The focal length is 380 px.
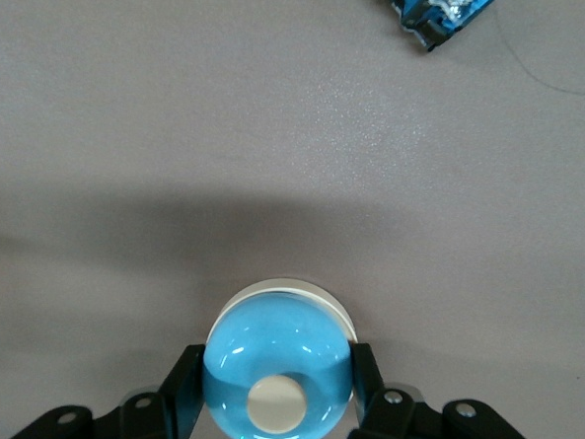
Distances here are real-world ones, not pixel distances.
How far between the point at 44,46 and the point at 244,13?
0.079 metres

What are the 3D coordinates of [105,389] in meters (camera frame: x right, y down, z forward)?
(-0.082, 0.075, 0.168)

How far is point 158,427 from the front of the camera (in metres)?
0.099

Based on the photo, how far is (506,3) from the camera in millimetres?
150

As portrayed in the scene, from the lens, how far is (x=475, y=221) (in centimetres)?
15.9

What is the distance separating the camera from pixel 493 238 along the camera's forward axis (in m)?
0.160

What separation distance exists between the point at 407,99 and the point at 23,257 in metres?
0.173

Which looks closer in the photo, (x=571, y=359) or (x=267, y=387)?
(x=267, y=387)

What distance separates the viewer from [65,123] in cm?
15.5

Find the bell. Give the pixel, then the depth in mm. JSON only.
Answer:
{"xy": [277, 374], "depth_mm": 125}

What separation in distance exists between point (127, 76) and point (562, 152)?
0.181m

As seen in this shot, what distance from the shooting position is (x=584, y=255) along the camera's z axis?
0.161m

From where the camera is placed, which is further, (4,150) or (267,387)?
(4,150)

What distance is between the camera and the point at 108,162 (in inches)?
6.18

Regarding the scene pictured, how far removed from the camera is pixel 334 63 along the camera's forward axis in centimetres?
15.2

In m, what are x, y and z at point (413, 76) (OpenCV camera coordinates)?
(0.049, -0.058, 0.153)

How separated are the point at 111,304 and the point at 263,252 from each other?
69 mm
